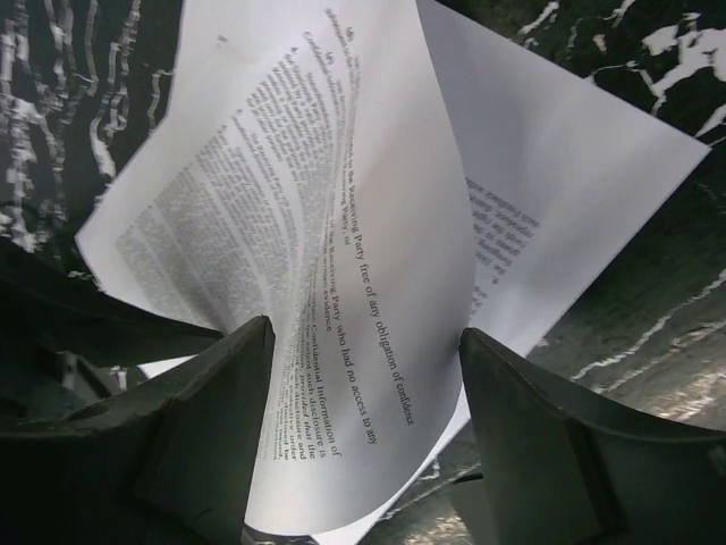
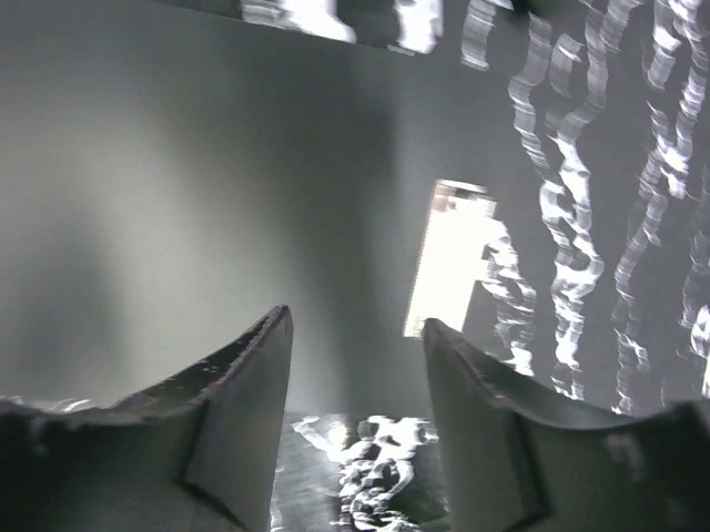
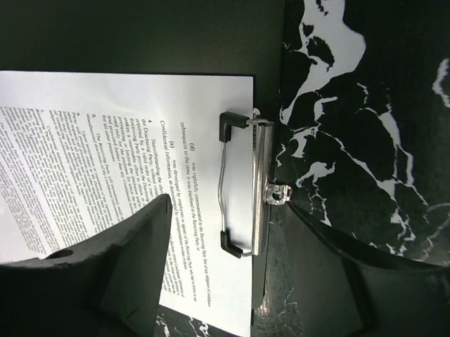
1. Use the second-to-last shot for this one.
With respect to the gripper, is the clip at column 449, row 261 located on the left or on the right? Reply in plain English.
Should be right.
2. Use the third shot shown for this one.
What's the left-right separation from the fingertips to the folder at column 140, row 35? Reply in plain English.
I'd say 0.043 m to the left.
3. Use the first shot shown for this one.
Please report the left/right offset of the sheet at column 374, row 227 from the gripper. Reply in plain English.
Maybe 0.005 m to the right.
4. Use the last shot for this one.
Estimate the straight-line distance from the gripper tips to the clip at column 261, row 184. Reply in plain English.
About 0.025 m straight-line.
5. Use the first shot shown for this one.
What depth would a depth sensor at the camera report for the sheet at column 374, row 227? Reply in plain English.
Its depth is about 0.161 m.
